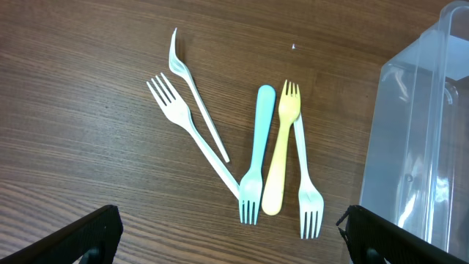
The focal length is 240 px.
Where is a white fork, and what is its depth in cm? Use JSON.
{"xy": [310, 197], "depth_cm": 26.3}
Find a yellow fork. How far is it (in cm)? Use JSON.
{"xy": [289, 105], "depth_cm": 28.2}
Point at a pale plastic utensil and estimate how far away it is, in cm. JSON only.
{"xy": [251, 182], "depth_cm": 26.1}
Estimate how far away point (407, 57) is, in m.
0.26
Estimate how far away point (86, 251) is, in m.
0.07
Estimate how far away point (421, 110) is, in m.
0.22
